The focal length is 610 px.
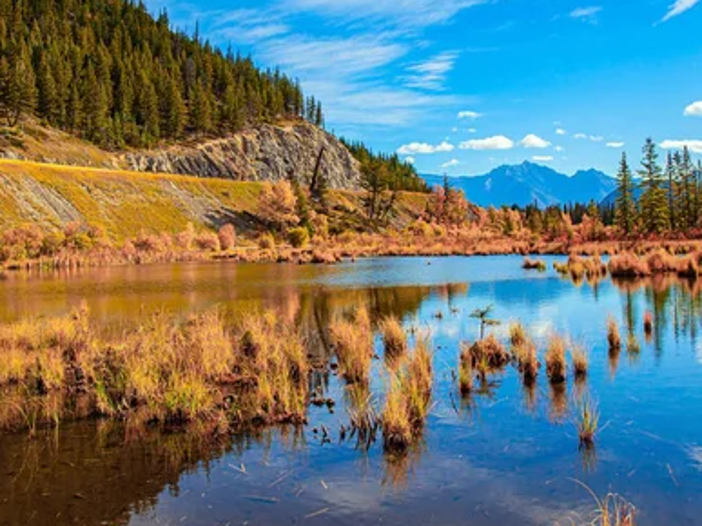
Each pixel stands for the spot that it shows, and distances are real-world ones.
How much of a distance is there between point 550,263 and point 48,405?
47.2 metres

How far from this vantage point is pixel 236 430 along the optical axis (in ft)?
34.6

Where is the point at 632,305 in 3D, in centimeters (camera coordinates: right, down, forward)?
(1091, 167, 2480)

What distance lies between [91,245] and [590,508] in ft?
203

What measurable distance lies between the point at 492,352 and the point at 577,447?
5887 millimetres

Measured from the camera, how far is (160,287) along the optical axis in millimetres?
33382

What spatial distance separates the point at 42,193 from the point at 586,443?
7510 centimetres

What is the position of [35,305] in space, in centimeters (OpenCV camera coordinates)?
(-1293, 175, 2420)

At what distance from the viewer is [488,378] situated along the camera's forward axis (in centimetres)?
1419

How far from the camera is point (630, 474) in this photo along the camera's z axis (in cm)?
845

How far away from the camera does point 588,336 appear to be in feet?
60.0

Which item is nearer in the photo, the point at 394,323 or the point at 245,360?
the point at 245,360

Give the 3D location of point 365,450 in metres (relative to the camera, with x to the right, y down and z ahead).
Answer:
(0.21, 2.94, 9.65)

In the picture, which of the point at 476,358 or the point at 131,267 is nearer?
the point at 476,358

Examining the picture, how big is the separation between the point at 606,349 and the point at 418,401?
8.17m

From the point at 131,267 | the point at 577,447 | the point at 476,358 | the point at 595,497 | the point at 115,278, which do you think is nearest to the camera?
the point at 595,497

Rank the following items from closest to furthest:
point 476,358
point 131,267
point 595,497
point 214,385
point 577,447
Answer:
point 595,497 → point 577,447 → point 214,385 → point 476,358 → point 131,267

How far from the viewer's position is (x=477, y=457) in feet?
30.3

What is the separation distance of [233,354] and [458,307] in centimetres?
1337

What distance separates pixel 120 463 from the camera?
889 cm

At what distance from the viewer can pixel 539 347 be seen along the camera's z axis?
54.3 ft

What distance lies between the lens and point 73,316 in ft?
60.1

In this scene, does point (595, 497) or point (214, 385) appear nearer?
point (595, 497)
